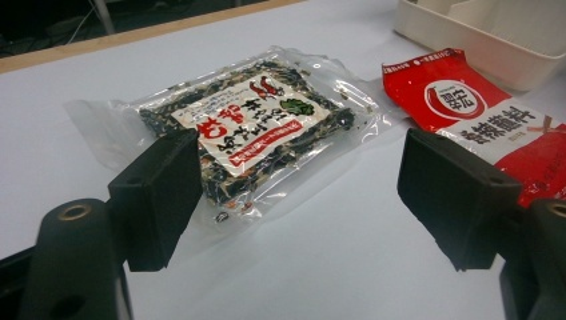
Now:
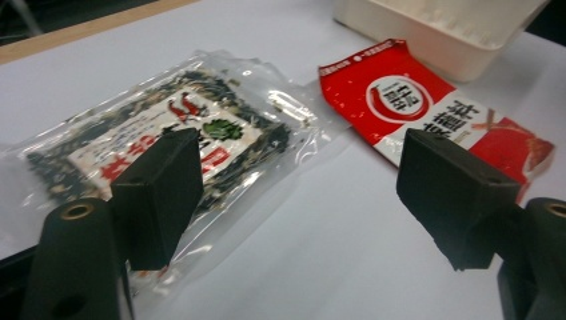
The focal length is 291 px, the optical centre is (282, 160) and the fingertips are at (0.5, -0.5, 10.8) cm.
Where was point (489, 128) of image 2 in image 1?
[545, 131]
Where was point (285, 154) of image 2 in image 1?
[350, 131]
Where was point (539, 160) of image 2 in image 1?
out of view
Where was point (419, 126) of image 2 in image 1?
[474, 124]
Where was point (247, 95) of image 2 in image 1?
[316, 83]
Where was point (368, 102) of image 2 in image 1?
[425, 100]
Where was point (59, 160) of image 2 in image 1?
[164, 116]
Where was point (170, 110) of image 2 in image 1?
[251, 88]
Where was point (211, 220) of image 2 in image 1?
[286, 174]
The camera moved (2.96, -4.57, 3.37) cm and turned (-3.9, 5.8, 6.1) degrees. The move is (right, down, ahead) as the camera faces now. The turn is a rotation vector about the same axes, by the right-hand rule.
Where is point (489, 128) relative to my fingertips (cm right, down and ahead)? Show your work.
Same point in image 1: (545, 131)
Lens distortion: small
Without the rotation = (545, 131) rotated by (3.9, -5.8, -6.1) degrees = (493, 89)
Disparity in y = 89 − 128 = -39 px
Pixels from centre = 89 − 160 = -71 px
Depth = (focal length × move down − pixels from centre × move ahead) ÷ disparity = (291 × (-4.57) − (-71) × 3.37) ÷ (-39) = (-1329.87 − (-239.27)) ÷ (-39) = -1090.6 ÷ (-39) = 28.0 cm
Right of the camera ≈ 20.1 cm
Down from the camera ≈ -3.1 cm
Offset = (right, down, depth) − fingertips = (20.1, -3.1, 28.0) − (0.5, -0.5, 10.8) = (19.6, -2.6, 17.2) cm
Between the fingers? no
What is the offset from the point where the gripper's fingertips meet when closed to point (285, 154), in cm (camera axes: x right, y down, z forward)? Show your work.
Same point in image 1: (350, 131)
Lens distortion: small
Without the rotation = (350, 131) rotated by (3.9, -5.8, -6.1) degrees = (316, 106)
Disparity in y = 106 − 154 = -48 px
Pixels from centre = 106 − 160 = -54 px
Depth = (focal length × move down − pixels from centre × move ahead) ÷ disparity = (291 × (-4.57) − (-54) × 3.37) ÷ (-48) = (-1329.87 − (-181.98)) ÷ (-48) = -1147.89 ÷ (-48) = 23.9 cm
Right of the camera = (x − centre x) × depth ÷ focal length = (285 − 282) × 23.9 ÷ 291 = 0.2 cm
Down from the camera = (y − centre y) × depth ÷ focal length = (154 − 160) × 23.9 ÷ 291 = -0.5 cm
Offset = (right, down, depth) − fingertips = (0.2, -0.5, 23.9) − (0.5, -0.5, 10.8) = (-0.3, 0.0, 13.1) cm
Between the fingers? no
